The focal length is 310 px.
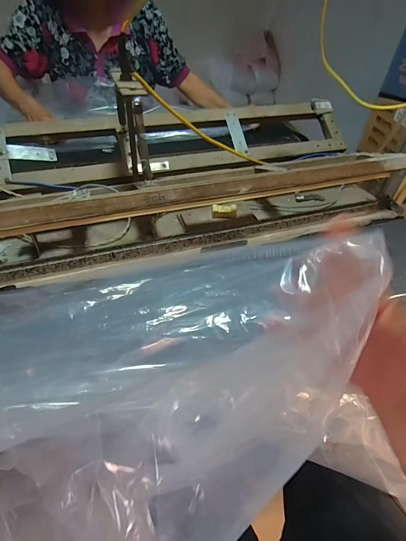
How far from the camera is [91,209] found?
1.615 ft

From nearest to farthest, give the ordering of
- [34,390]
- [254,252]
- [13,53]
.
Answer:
1. [34,390]
2. [254,252]
3. [13,53]

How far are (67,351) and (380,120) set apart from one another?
1119mm

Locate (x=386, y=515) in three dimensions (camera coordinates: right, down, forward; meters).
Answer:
(0.247, 0.329, 0.423)

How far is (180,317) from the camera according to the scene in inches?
19.26

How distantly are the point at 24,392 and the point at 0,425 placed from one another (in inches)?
1.54

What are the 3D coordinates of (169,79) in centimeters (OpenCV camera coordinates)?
(-11.0, -63.3, 104.4)

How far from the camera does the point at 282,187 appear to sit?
0.58m

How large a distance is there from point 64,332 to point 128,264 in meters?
0.16

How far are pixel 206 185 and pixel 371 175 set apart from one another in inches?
14.17

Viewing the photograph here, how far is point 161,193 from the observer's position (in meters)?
0.52

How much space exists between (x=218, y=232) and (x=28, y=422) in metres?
0.41

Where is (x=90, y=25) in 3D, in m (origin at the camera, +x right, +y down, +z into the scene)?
(-0.305, -0.663, 0.851)

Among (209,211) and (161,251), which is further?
(209,211)

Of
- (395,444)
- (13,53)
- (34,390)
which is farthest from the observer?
(13,53)

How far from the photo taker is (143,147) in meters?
0.53

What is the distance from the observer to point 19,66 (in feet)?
3.00

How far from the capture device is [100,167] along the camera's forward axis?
65.2cm

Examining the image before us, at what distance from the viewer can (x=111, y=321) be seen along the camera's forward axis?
0.47 metres

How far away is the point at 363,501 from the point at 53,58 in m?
1.26

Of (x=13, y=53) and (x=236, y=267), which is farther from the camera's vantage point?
(x=13, y=53)

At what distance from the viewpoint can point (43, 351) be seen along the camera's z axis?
429mm

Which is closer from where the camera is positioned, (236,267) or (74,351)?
(74,351)
